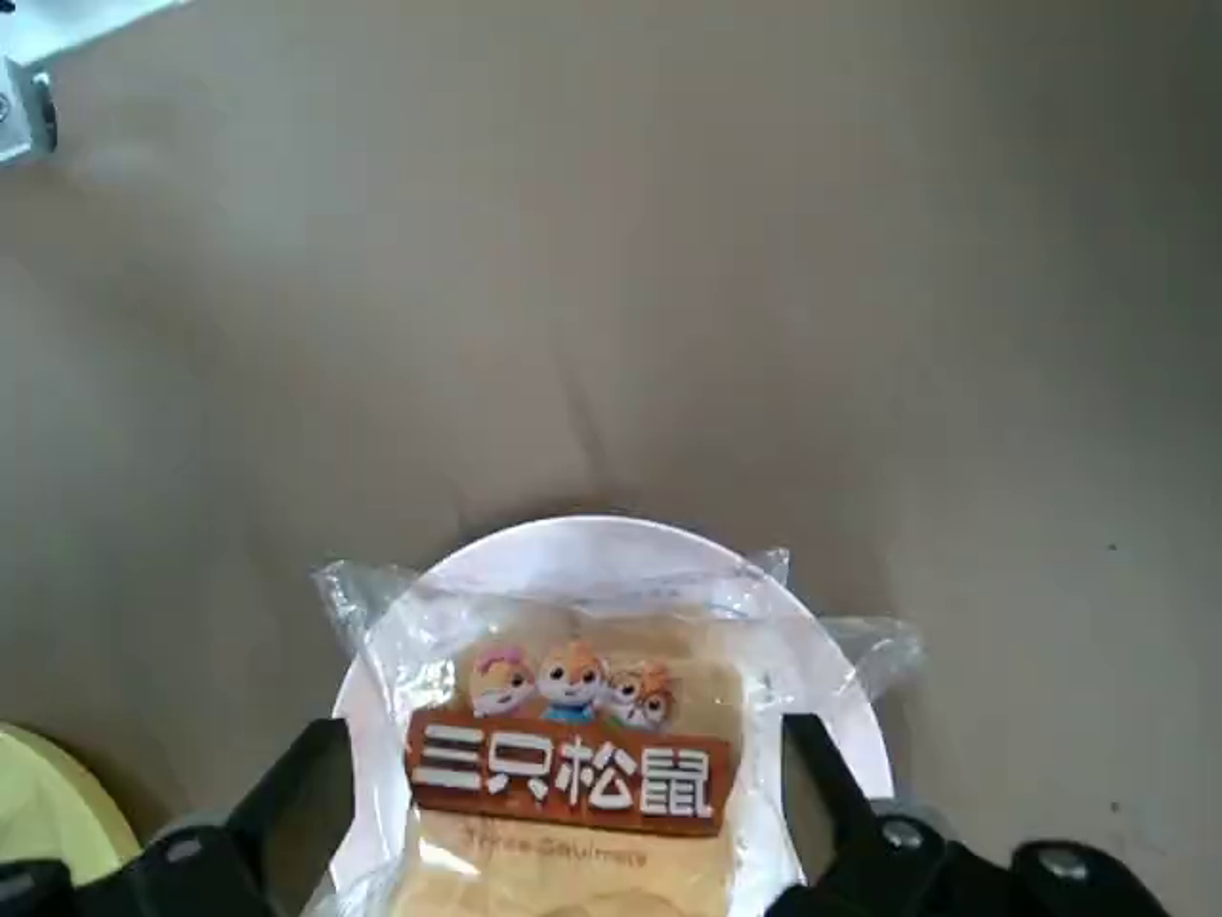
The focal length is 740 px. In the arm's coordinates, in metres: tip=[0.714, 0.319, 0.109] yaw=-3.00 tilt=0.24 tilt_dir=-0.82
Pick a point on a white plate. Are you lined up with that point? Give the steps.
White plate: at (571, 545)
Going straight down, the gripper lands at: (583, 706)
Gap right in the image ≈ -0.017 m
Gap up in the image ≈ 0.034 m
Image right, in the arm's axes = (cos(yaw), sin(yaw)) = (cos(-3.00), sin(-3.00)) = (-0.990, -0.141)
Image up, in the arm's axes = (-sin(yaw), cos(yaw)) = (0.141, -0.990)
Move = gap right × image right + gap up × image up = -0.017 × (-0.990, -0.141) + 0.034 × (0.141, -0.990) = (0.022, -0.031) m
Goal = tip + move = (0.714, 0.319) + (0.022, -0.031) = (0.736, 0.288) m
Length of the move = √(0.022² + (-0.031)²) = 0.038 m
Lined up (within 0.02 m)? 0.038 ≥ 0.02, so no
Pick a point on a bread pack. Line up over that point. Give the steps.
Bread pack: at (571, 765)
Going straight down, the gripper lands at: (583, 706)
Gap right in the image ≈ -0.002 m
Gap up in the image ≈ -0.012 m
Image right, in the arm's axes = (cos(yaw), sin(yaw)) = (cos(-3.00), sin(-3.00)) = (-0.990, -0.141)
Image up, in the arm's axes = (-sin(yaw), cos(yaw)) = (0.141, -0.990)
Move = gap right × image right + gap up × image up = -0.002 × (-0.990, -0.141) + (-0.012) × (0.141, -0.990) = (0.000, 0.012) m
Goal = tip + move = (0.714, 0.319) + (0.000, 0.012) = (0.714, 0.331) m
Length of the move = √(0.000² + 0.012²) = 0.012 m
Already lined up (within 0.02 m)? 0.012 < 0.02, so yes
